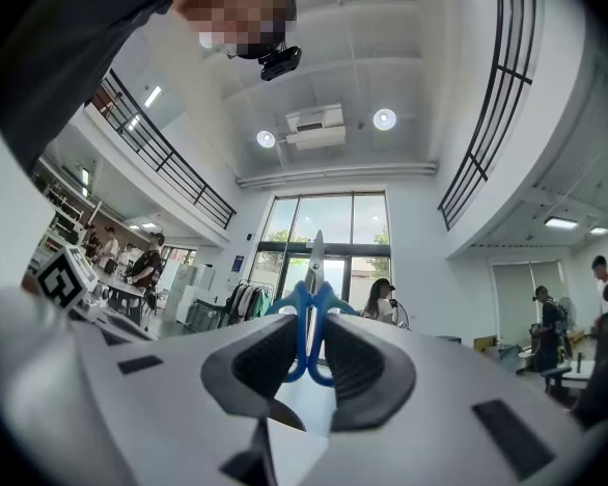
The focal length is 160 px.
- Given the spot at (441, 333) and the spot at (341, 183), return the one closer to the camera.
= spot at (441, 333)
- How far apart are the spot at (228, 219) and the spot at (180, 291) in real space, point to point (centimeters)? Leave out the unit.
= 266
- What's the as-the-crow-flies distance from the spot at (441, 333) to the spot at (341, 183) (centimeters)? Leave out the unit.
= 439
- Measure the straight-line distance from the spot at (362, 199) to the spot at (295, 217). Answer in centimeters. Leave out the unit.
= 205
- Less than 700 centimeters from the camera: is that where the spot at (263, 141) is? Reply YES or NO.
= YES
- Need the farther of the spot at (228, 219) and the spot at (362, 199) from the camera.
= spot at (228, 219)
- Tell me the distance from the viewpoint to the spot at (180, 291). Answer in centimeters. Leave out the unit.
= 374
